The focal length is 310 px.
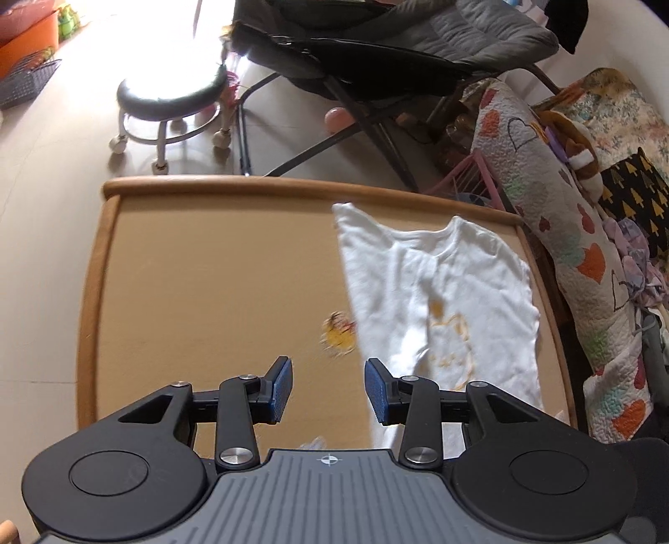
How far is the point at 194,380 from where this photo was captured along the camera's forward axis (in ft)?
0.621

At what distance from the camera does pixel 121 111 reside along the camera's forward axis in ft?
2.042

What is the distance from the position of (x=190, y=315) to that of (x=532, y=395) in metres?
0.330

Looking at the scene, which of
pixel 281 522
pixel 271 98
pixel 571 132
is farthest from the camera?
pixel 271 98

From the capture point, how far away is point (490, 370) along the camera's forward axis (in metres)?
0.264

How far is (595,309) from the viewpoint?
61.2 centimetres

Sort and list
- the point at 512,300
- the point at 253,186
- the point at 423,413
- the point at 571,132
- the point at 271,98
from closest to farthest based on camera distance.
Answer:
the point at 423,413, the point at 253,186, the point at 512,300, the point at 571,132, the point at 271,98

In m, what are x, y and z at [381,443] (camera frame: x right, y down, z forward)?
(0.037, 0.111, 0.208)

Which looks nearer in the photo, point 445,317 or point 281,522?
point 281,522

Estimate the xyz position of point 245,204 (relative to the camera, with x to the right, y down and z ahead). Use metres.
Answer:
(-0.073, -0.074, 0.256)

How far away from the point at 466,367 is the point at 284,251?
0.187 m

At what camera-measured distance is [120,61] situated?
92.0 cm

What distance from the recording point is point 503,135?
2.703 feet

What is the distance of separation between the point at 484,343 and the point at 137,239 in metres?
0.320

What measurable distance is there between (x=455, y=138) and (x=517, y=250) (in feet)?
2.800

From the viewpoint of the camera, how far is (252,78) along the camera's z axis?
99.2 centimetres

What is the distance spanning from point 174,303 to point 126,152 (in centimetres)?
86.7

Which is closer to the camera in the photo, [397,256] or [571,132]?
[397,256]

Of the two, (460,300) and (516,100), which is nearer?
(460,300)

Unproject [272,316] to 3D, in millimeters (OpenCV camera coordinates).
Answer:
(-42, 18, 225)

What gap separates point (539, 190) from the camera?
746 millimetres

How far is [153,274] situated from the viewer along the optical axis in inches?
8.16

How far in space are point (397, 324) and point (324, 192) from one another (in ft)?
0.447
